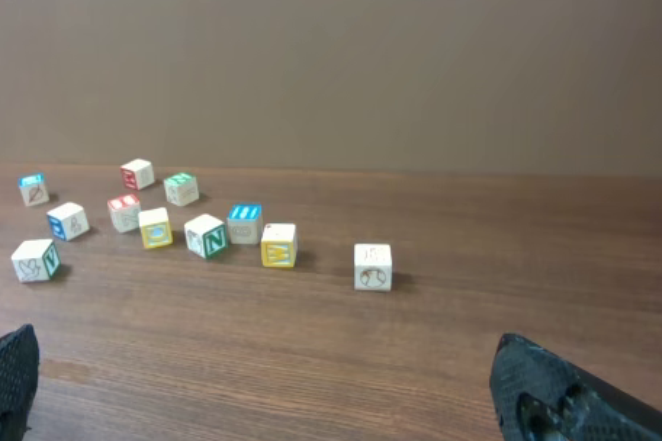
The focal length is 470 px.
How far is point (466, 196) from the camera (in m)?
0.540
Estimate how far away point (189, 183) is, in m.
0.578
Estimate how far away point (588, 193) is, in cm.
52.2
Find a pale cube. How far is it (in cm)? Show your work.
Location: (372, 254)
Edge pixels: (373, 244), (373, 289)
Size in the image = 289 - 244 = 45 px
Physical size ~ 3.8 cm
Depth = focal length * physical size / size in the image = 470 * 3.8 / 45 = 39.7 cm
